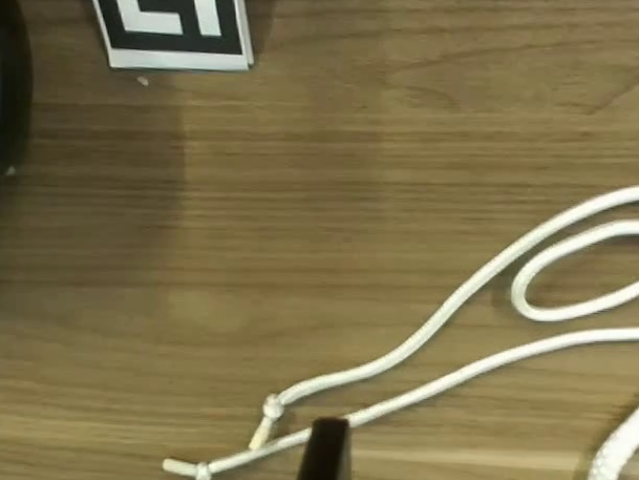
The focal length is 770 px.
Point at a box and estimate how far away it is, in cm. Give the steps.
Location: (170, 7)
Opposite edges: (97, 13), (246, 13)
Size in the image = 246 - 97 = 149 px
True size ≈ 6.5 cm
Depth = focal length × true size / size in the image = 770 × 6.5 / 149 = 33.6 cm
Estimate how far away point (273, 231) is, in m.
0.375
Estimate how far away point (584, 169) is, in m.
0.355
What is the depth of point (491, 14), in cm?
33.7
